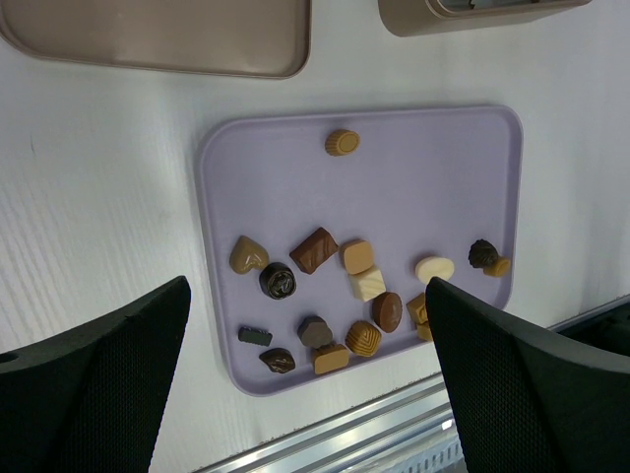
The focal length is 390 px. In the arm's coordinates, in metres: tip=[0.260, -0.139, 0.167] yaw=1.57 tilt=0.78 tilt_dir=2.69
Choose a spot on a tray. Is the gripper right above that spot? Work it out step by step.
Tray: at (427, 186)
Where the gripper would land: (227, 226)
Error right in the picture ~ 0.181 m
Error up in the picture ~ 0.026 m
Picture right, in the arm's axes = (cos(yaw), sin(yaw)) = (cos(1.57), sin(1.57)) = (0.001, 1.000)
Picture up, in the arm's axes = (-sin(yaw), cos(yaw)) = (-1.000, 0.001)
Move = error right * picture right + error up * picture up = 0.181 * (0.001, 1.000) + 0.026 * (-1.000, 0.001) = (-0.026, 0.181) m
New position = tip + move = (0.260, -0.139) + (-0.026, 0.181) = (0.234, 0.042) m
Length of the move = sqrt((-0.026)**2 + 0.181**2) = 0.183 m
Lined up (within 0.02 m)? 0.183 >= 0.02, so no
